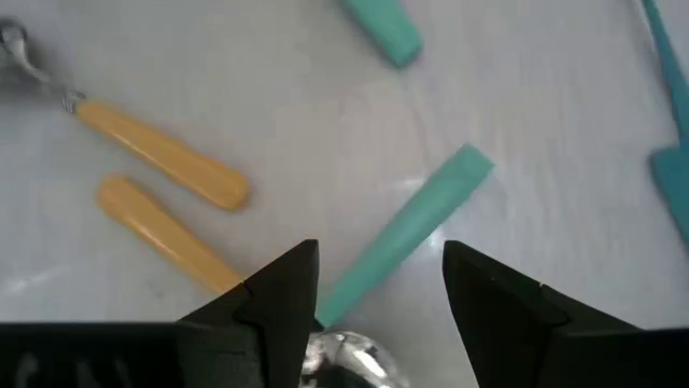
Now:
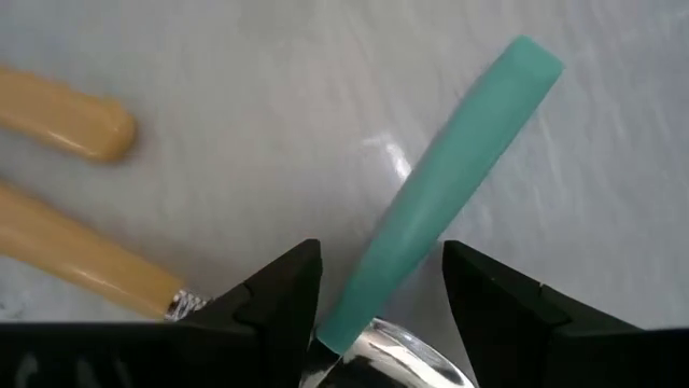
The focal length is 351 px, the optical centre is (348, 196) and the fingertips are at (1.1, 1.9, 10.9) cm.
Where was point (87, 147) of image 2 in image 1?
[216, 198]
